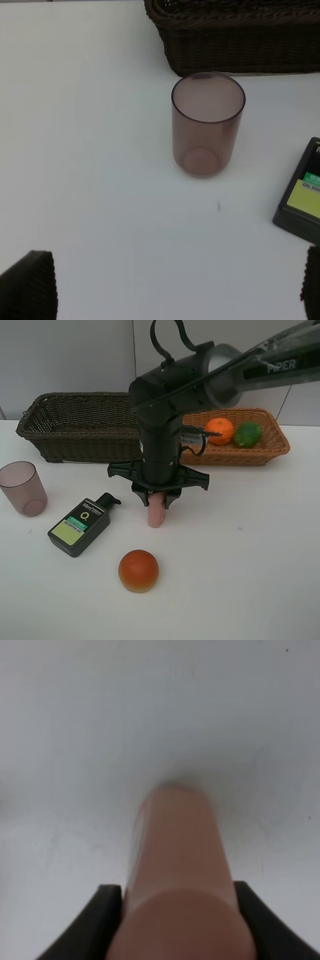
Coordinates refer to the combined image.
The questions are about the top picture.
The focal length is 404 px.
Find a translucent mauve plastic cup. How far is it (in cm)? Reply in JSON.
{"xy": [209, 123], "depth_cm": 36.5}
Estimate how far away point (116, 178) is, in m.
0.45
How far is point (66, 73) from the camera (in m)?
0.56
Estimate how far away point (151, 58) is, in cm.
58.1
